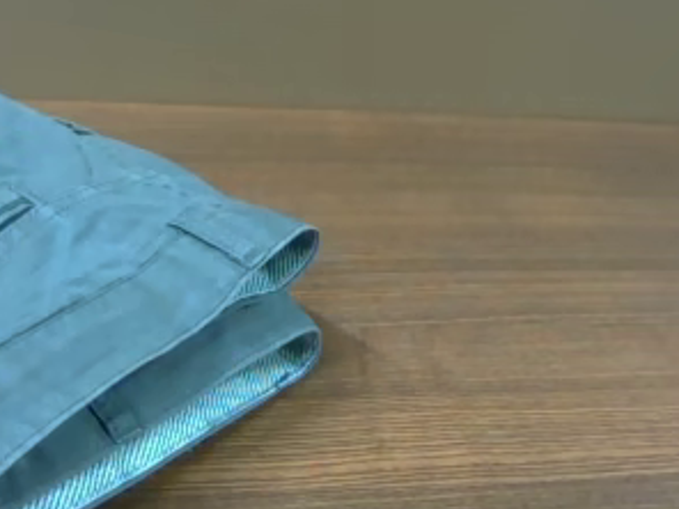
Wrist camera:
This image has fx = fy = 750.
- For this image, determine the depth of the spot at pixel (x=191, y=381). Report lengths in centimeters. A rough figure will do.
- about 30 cm
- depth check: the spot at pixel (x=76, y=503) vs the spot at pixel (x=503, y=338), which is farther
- the spot at pixel (x=503, y=338)
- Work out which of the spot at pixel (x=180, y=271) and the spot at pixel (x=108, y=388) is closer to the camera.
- the spot at pixel (x=108, y=388)
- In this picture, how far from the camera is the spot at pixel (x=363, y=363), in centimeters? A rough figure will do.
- about 38 cm
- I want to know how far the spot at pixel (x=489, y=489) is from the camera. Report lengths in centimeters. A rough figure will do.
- about 32 cm
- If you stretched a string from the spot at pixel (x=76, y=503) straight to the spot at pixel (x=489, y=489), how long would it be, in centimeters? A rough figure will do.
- about 17 cm
